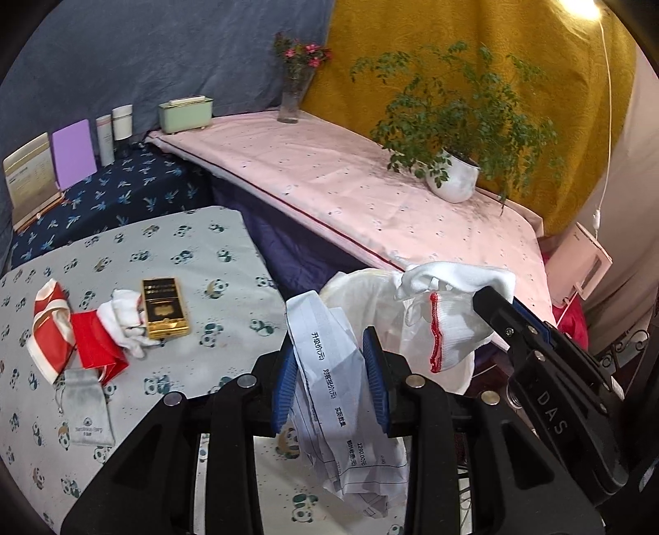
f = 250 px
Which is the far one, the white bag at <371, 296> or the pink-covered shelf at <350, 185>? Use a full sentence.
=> In this photo, of the white bag at <371, 296> and the pink-covered shelf at <350, 185>, the more distant one is the pink-covered shelf.
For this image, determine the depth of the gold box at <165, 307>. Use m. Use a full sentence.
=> Along the camera's viewing axis, the gold box at <165, 307> is 0.269 m out.
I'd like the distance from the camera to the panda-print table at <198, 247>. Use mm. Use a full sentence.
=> The distance between the lens and the panda-print table at <198, 247> is 383 mm.
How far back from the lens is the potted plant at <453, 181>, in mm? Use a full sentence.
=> The estimated depth of the potted plant at <453, 181> from the camera is 625 mm.
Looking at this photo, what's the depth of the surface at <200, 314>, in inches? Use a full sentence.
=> The distance from the camera to the surface at <200, 314> is 11.8 in.
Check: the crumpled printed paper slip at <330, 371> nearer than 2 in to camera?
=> no
